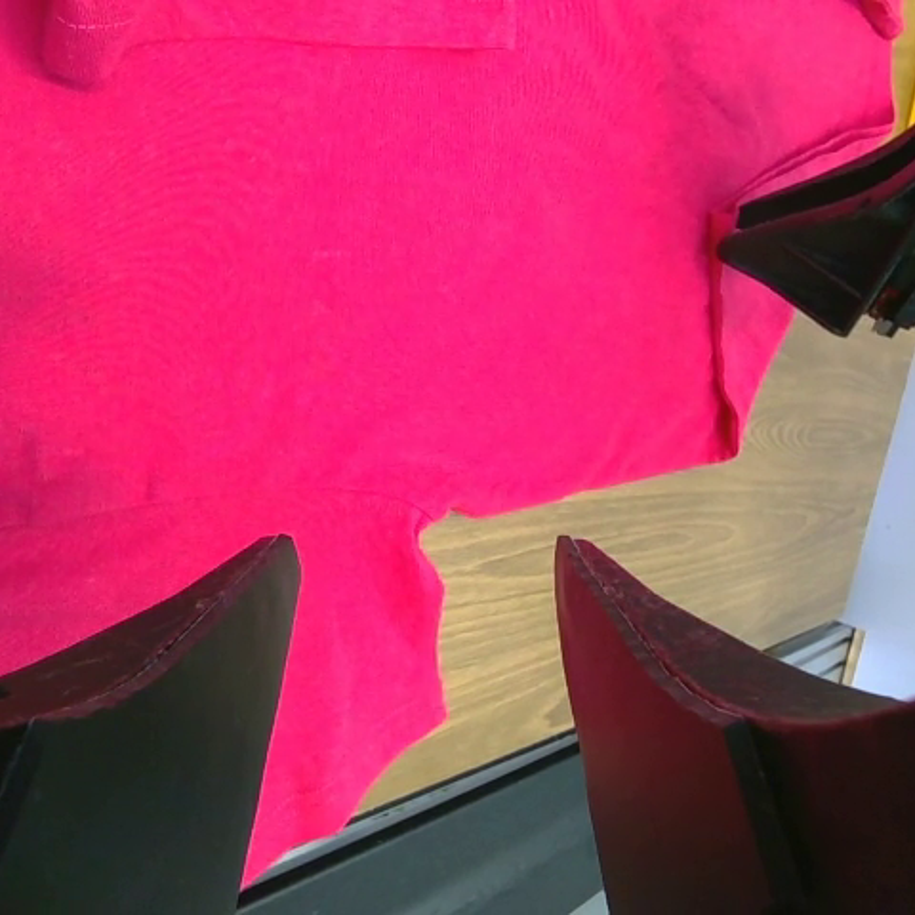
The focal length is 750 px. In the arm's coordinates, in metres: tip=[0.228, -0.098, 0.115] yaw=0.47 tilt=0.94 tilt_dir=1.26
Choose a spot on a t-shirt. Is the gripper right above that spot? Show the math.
T-shirt: at (210, 277)
Going straight down, the gripper lands at: (193, 454)
Gap right in the image ≈ 0.010 m
Gap up in the image ≈ 0.051 m
Image right, in the arm's axes = (cos(yaw), sin(yaw)) = (cos(0.47), sin(0.47)) = (0.892, 0.453)
Image up, in the arm's axes = (-sin(yaw), cos(yaw)) = (-0.453, 0.892)
Move = gap right × image right + gap up × image up = 0.010 × (0.892, 0.453) + 0.051 × (-0.453, 0.892) = (-0.014, 0.050) m
Target = tip + move = (0.228, -0.098) + (-0.014, 0.050) = (0.214, -0.048) m
Length of the move = √((-0.014)² + 0.050²) = 0.052 m
Lined up (within 0.02 m)? 0.052 ≥ 0.02, so no
